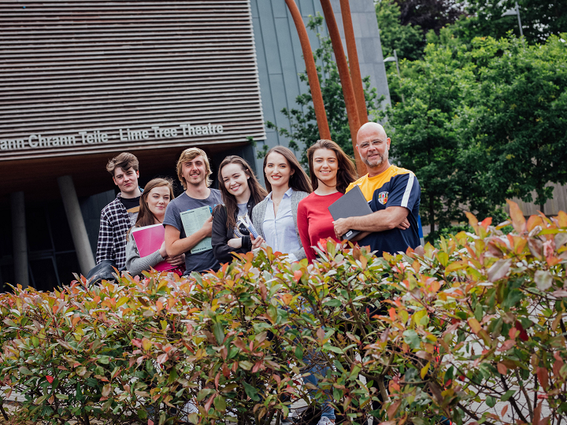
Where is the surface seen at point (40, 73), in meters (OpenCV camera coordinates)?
(-5.34, -3.06, 11.59)

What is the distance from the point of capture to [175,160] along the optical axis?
579 inches

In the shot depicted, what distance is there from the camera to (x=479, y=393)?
195 cm

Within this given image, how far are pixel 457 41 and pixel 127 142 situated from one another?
66.5ft

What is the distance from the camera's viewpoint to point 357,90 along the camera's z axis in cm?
690

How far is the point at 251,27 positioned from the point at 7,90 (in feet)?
19.4

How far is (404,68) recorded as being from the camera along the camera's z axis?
26717 mm

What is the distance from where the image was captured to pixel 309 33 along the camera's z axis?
1527cm

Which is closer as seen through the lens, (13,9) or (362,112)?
(362,112)

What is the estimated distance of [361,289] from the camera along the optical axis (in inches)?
86.2

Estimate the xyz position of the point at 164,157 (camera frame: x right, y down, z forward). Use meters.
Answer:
(-3.11, -1.44, 13.91)

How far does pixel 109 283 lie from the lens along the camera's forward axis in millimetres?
3157

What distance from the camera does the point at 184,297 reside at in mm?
2387

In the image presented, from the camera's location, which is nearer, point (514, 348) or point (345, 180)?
point (514, 348)

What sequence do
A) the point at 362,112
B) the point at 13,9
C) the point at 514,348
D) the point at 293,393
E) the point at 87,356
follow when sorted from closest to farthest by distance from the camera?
1. the point at 514,348
2. the point at 293,393
3. the point at 87,356
4. the point at 362,112
5. the point at 13,9

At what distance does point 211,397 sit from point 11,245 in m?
19.1

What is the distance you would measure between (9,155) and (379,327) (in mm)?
11172

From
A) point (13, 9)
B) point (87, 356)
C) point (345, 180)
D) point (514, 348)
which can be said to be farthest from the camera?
point (13, 9)

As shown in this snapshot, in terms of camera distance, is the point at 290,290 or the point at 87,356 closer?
the point at 290,290

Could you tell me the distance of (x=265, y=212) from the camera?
13.3 feet

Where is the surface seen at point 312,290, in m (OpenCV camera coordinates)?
(0.11, 0.31, 2.13)

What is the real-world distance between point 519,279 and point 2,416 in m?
3.37

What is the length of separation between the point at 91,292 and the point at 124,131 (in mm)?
9678
